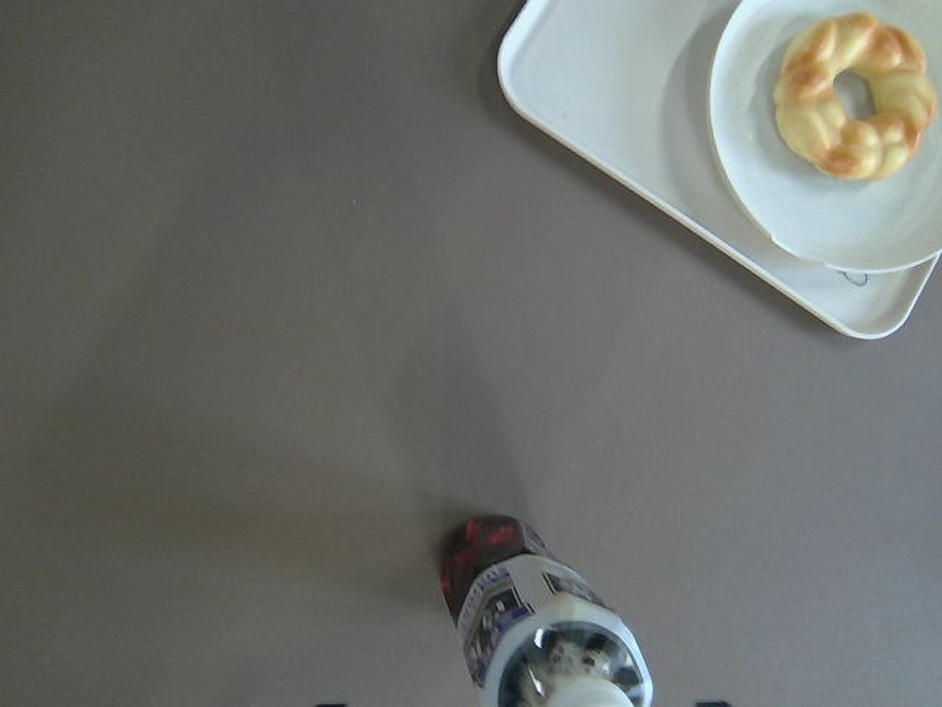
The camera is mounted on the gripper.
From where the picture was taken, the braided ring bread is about 414 mm away.
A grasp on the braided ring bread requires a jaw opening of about 97 mm.
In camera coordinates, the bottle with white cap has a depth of 244 mm.
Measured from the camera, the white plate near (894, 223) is 441 mm away.
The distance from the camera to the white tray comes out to 428 mm.
